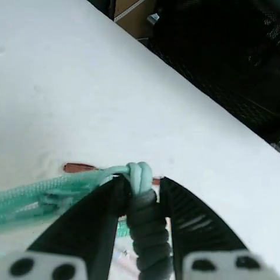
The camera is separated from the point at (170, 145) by 42 cm.
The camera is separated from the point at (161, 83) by 48 cm.
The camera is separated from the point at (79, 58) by 45 cm.
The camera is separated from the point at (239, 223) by 38 cm.
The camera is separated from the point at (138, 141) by 40 cm.
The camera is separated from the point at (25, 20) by 45 cm.
